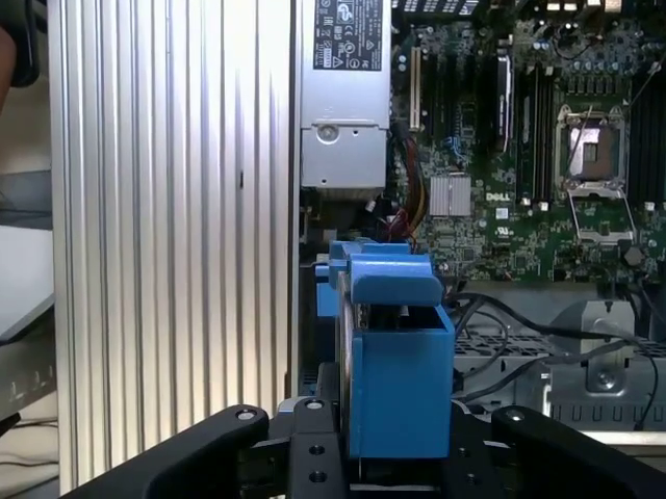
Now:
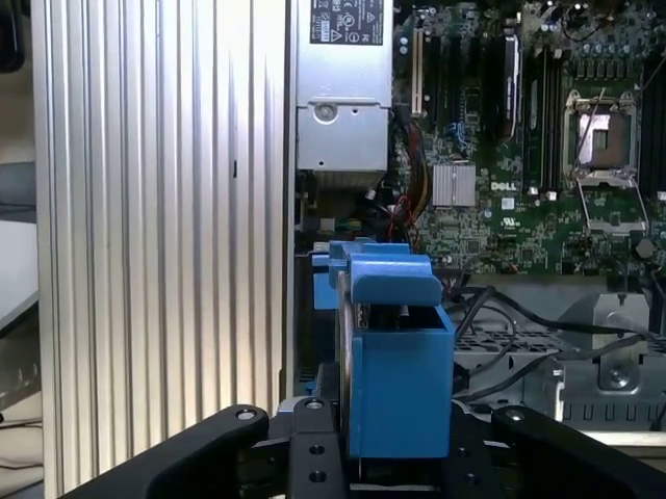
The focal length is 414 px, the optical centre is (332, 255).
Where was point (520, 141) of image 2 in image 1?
[514, 154]
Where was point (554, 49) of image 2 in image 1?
[545, 66]
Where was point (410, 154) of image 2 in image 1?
[408, 168]
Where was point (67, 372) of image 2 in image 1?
[81, 374]
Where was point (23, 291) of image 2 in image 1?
[38, 295]
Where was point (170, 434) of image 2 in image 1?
[175, 433]
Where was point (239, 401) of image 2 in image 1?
[245, 402]
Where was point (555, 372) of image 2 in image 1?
[542, 375]
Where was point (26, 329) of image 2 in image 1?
[42, 331]
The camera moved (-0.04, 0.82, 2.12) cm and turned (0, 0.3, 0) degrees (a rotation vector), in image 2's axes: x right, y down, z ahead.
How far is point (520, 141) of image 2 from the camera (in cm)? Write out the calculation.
In image 1: (514, 154)
Lens distortion: small
With the camera's turn undone = (514, 154) rotated by (0, -0.3, 0) degrees = (511, 154)
Shift in y = 154 - 141 = 13 px
Pixels from centre = 154 - 255 = -101 px
Depth = (focal length * move down - pixels from centre * move ahead) / shift = (414 * 0.82 - (-101) * 2.12) / 13 = (339.48 - (-214.12)) / 13 = 553.6 / 13 = 42.6 cm
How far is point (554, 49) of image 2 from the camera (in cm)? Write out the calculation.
In image 1: (545, 66)
Lens distortion: small
With the camera's turn undone = (545, 66) rotated by (0, -0.3, 0) degrees = (542, 67)
Shift in y = 67 - 49 = 18 px
Pixels from centre = 67 - 255 = -188 px
Depth = (focal length * move down - pixels from centre * move ahead) / shift = (414 * 0.82 - (-188) * 2.12) / 18 = (339.48 - (-398.56)) / 18 = 738.04 / 18 = 41.0 cm
